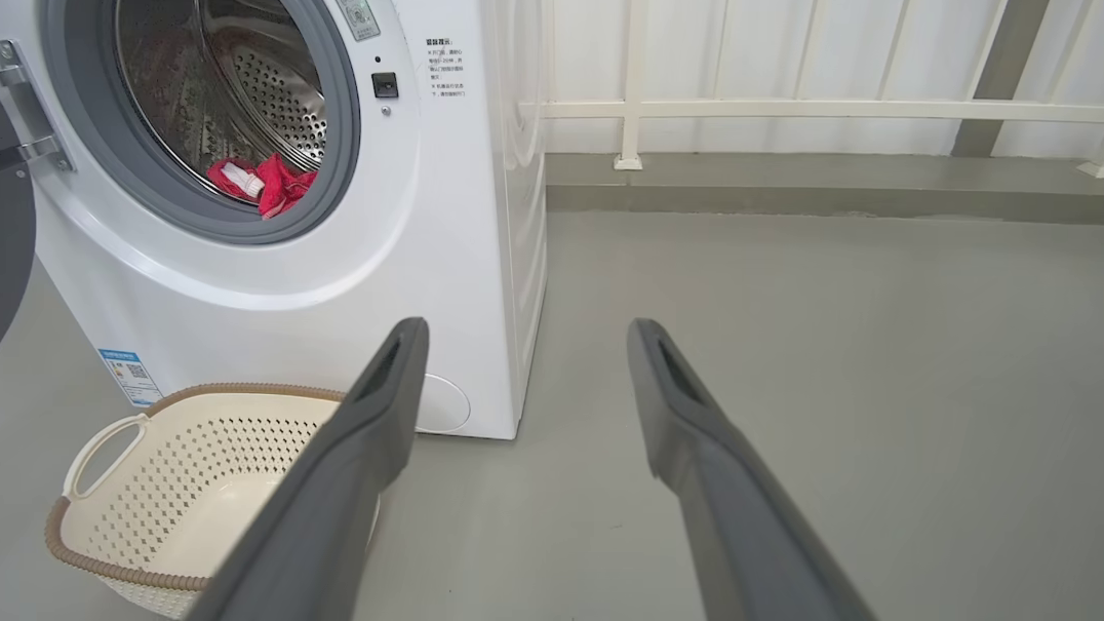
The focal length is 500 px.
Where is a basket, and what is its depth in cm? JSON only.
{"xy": [149, 530], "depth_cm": 59.2}
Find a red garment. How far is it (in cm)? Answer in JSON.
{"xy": [286, 186], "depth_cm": 63.0}
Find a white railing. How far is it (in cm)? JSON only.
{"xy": [714, 109], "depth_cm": 130.3}
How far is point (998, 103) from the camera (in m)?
1.197
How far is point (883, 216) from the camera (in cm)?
120.9
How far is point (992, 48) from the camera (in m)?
1.159
